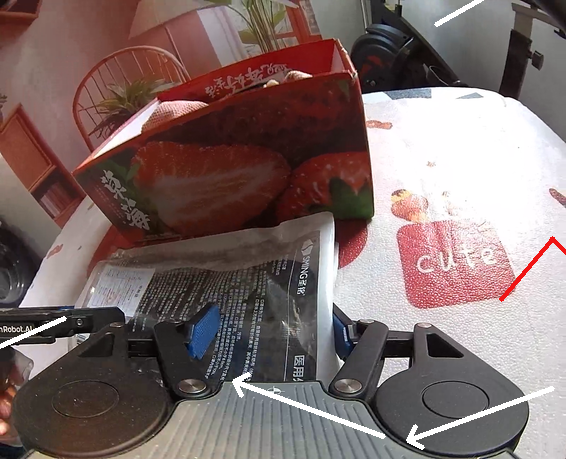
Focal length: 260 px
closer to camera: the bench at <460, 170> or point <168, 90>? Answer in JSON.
{"answer": "bench at <460, 170>"}
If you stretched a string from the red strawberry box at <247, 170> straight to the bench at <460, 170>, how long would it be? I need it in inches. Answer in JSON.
{"answer_in": 8.8}
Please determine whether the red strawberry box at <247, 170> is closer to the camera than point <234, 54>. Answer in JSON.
{"answer": true}
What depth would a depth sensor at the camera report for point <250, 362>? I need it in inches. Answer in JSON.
{"answer_in": 5.8}
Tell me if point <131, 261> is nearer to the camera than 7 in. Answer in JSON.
{"answer": false}
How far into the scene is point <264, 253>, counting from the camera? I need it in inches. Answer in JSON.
{"answer_in": 8.5}
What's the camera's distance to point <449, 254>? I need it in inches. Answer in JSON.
{"answer_in": 6.7}
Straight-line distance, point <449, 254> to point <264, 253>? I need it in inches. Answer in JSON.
{"answer_in": 6.0}
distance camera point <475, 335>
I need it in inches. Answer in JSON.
{"answer_in": 5.0}
